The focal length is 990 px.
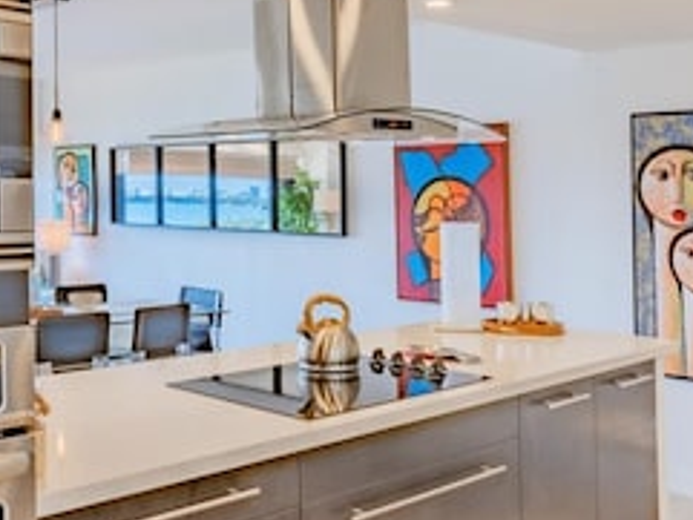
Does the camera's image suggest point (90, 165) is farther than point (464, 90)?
Yes

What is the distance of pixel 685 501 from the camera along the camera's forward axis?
5100mm

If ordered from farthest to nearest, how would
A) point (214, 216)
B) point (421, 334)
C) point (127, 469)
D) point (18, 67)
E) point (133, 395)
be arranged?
point (214, 216), point (421, 334), point (133, 395), point (127, 469), point (18, 67)

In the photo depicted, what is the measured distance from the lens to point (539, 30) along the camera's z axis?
4589mm

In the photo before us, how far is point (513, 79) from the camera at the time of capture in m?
5.54

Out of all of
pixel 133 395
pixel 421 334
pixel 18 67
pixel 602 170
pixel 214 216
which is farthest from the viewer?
pixel 214 216

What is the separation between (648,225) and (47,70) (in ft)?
14.3

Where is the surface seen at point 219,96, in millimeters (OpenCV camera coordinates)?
(-882, -1135, 6702)

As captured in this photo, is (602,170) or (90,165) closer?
(602,170)

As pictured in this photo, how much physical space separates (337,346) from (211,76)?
164 inches

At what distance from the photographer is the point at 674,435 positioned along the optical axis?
5268 millimetres

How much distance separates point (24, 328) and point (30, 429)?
0.55 feet

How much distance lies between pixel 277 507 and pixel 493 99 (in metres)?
3.79

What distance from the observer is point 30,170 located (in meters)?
1.59

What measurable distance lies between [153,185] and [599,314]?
336cm

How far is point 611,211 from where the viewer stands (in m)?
5.27

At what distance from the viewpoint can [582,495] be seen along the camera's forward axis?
3310mm

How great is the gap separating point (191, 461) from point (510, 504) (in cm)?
129

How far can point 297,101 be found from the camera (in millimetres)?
2908

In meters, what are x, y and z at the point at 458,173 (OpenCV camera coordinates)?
(0.62, -0.49, 5.62)

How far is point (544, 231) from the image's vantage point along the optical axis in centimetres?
550

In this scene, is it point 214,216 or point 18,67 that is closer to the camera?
point 18,67

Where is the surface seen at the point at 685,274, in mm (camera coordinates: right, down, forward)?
(1661, 60, 5094)
